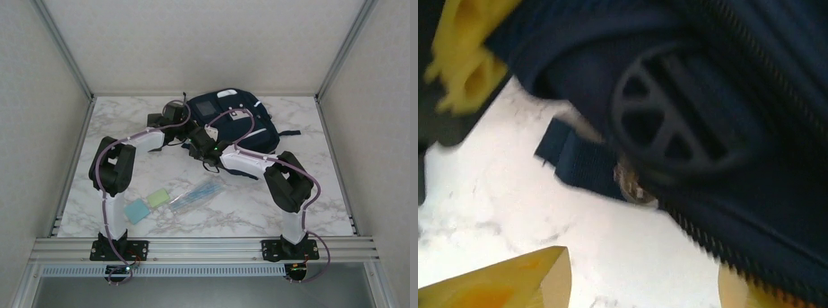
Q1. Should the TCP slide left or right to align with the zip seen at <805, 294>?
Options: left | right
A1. right

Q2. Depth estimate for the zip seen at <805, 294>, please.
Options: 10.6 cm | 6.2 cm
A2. 6.2 cm

